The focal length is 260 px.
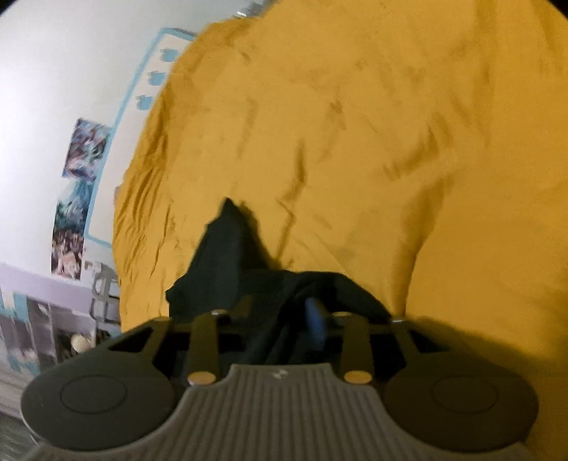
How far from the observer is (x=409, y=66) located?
0.466ft

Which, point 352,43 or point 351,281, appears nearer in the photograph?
point 351,281

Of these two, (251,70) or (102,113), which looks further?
(102,113)

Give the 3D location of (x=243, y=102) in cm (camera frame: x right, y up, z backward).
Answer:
(-7.6, 25.7, -45.3)

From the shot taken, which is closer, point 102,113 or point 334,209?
point 334,209

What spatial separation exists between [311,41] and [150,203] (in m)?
1.209

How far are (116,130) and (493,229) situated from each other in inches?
77.51

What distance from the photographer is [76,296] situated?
1780mm

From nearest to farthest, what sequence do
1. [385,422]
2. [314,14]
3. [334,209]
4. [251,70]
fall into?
[385,422]
[334,209]
[314,14]
[251,70]

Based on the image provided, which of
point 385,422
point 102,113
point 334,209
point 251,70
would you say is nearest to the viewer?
point 385,422

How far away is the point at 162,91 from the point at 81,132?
696 mm

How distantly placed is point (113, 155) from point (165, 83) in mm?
622

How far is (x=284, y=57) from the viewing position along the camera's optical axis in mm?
346

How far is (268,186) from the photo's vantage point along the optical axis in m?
0.273

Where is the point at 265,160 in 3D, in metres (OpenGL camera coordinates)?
(-0.021, 0.089, -0.295)

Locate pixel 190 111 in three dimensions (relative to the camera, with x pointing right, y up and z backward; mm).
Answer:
(-440, 604, -1113)

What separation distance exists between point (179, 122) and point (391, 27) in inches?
50.33

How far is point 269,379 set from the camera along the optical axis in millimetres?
60

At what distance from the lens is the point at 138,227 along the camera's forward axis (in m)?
1.310

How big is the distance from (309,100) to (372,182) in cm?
14.2

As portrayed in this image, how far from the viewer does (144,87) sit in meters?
1.377

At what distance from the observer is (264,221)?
262mm

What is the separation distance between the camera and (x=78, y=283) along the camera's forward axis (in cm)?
184.0
